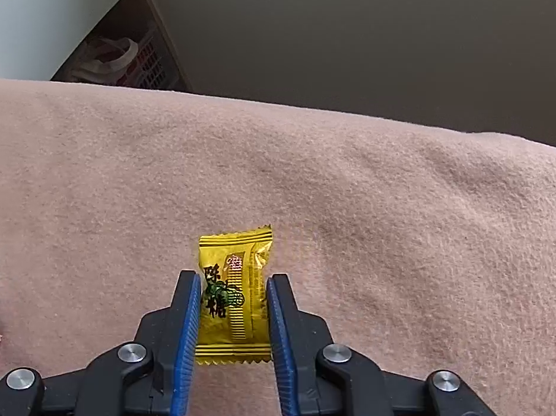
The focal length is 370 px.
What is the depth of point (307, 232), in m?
0.16
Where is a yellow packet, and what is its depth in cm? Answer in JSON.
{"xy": [234, 320], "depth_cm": 11.4}
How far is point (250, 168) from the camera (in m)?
0.18
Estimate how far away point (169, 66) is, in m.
0.81
